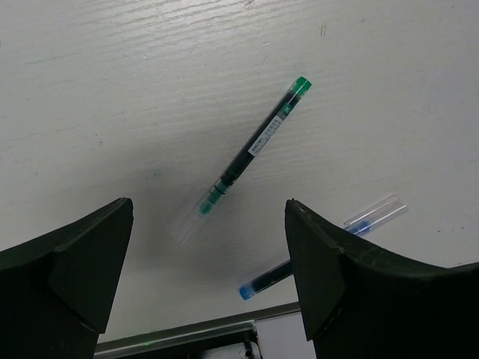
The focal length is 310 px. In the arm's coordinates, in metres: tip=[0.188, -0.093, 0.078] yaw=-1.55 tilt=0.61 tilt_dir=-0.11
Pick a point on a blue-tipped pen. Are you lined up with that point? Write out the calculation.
Blue-tipped pen: at (371, 218)
Spot straight below the gripper: (202, 167)
Error right in the image ≈ 0.128 m
Error up in the image ≈ -0.044 m
Image right, in the arm's axes = (cos(yaw), sin(yaw)) = (cos(-1.55), sin(-1.55)) = (0.021, -1.000)
Image up, in the arm's axes = (-sin(yaw), cos(yaw)) = (1.000, 0.021)
Move = error right × image right + error up × image up = 0.128 × (0.021, -1.000) + (-0.044) × (1.000, 0.021) = (-0.041, -0.129) m
Target = tip + move = (0.188, -0.093) + (-0.041, -0.129) = (0.147, -0.222) m
Length of the move = √((-0.041)² + (-0.129)²) = 0.135 m
Lined up (within 0.02 m)? 0.135 ≥ 0.02, so no
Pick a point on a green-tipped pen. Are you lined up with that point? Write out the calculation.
Green-tipped pen: at (244, 159)
Spot straight below the gripper: (202, 167)
Error right in the image ≈ 0.028 m
Error up in the image ≈ 0.007 m
Image right, in the arm's axes = (cos(yaw), sin(yaw)) = (cos(-1.55), sin(-1.55)) = (0.021, -1.000)
Image up, in the arm's axes = (-sin(yaw), cos(yaw)) = (1.000, 0.021)
Move = error right × image right + error up × image up = 0.028 × (0.021, -1.000) + 0.007 × (1.000, 0.021) = (0.008, -0.028) m
Target = tip + move = (0.188, -0.093) + (0.008, -0.028) = (0.196, -0.121) m
Length of the move = √(0.008² + (-0.028)²) = 0.029 m
Lined up (within 0.02 m)? 0.029 ≥ 0.02, so no
